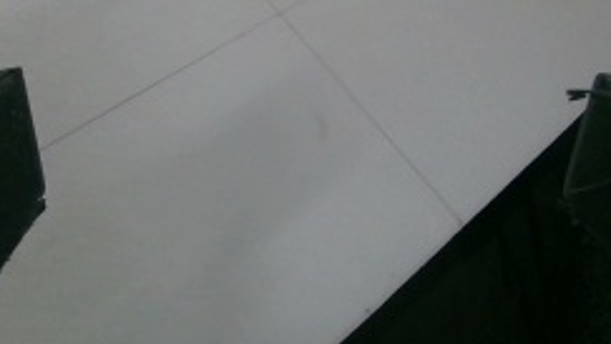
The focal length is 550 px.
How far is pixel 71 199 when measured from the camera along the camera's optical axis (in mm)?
165

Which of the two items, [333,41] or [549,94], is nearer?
[333,41]

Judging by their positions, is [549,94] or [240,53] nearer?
[240,53]

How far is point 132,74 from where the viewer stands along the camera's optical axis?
0.187 metres

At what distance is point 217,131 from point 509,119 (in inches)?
4.70

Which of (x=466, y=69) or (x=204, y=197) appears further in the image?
(x=466, y=69)

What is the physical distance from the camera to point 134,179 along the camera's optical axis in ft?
0.569

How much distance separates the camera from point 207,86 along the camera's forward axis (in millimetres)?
193

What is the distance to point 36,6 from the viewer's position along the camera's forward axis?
0.185m

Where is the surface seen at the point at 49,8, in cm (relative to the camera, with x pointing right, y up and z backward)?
(-9.3, 5.9, -18.6)

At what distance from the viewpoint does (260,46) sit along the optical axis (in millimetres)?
206

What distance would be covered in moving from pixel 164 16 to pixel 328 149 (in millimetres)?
79

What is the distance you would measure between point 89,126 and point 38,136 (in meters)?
0.016

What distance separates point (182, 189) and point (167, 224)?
13 mm

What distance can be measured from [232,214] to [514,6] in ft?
0.542

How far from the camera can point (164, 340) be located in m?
0.159

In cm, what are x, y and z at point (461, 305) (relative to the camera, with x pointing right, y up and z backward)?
(5.2, -4.5, -19.2)

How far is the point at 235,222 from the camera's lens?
0.178 m

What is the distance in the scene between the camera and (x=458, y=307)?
192 mm

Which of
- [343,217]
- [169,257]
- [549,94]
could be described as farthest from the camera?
[549,94]

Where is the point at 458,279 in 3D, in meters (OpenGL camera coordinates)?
(0.052, -0.037, -0.195)

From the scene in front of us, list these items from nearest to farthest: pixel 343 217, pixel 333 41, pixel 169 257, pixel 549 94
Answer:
pixel 169 257 → pixel 343 217 → pixel 333 41 → pixel 549 94

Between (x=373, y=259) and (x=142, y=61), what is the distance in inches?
4.19
